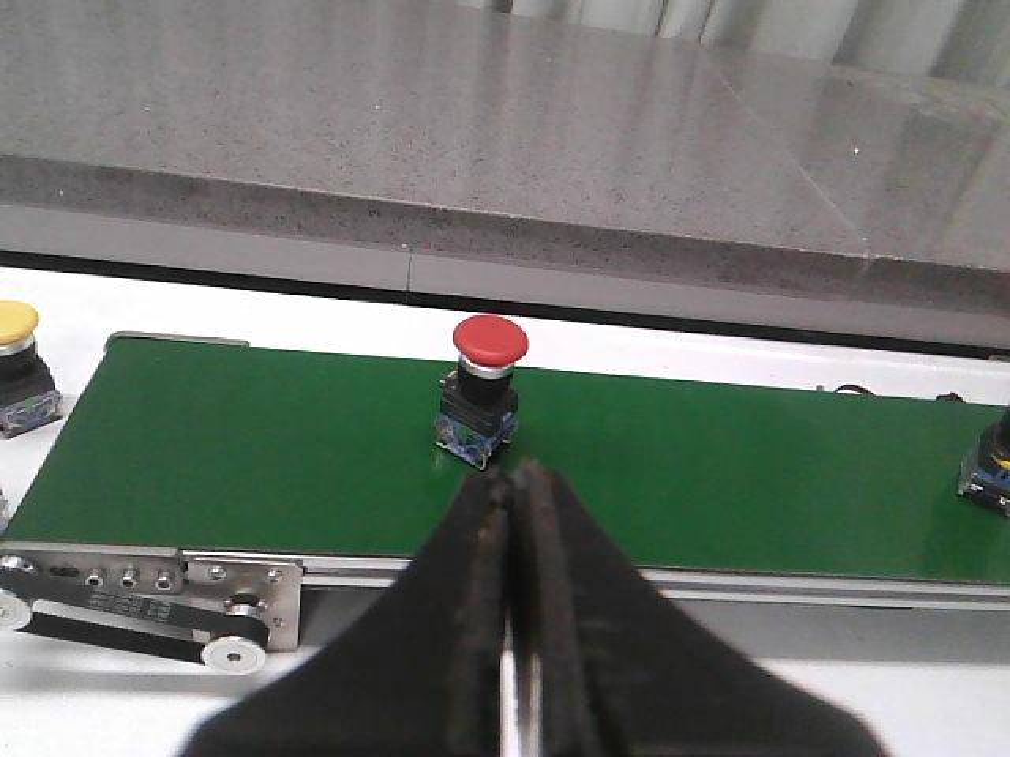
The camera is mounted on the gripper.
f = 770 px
1. Where along the depth axis is the red button seen at (493, 343), counting from the camera, in millimeters? Answer in a sentence.
The distance between the camera and the red button seen at (493, 343) comes out to 375 mm.
2. How far should the jaws open to grab the red button seen at (493, 343), in millimeters? Answer in a sentence.
Edge to edge, the red button seen at (493, 343) spans 36 mm.
